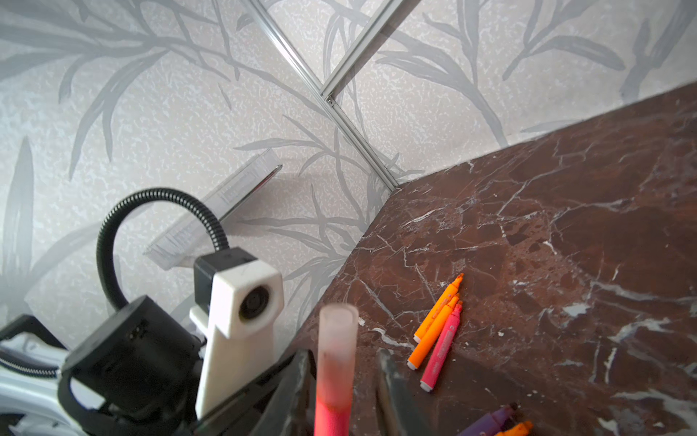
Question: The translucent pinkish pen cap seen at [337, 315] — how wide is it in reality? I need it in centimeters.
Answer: 1.4 centimeters

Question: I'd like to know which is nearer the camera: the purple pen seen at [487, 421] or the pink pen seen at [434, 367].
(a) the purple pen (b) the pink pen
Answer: a

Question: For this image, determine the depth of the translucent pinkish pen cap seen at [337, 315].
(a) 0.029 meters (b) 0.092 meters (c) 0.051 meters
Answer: b

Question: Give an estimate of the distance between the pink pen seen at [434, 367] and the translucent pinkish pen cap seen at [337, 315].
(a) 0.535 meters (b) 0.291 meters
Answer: b

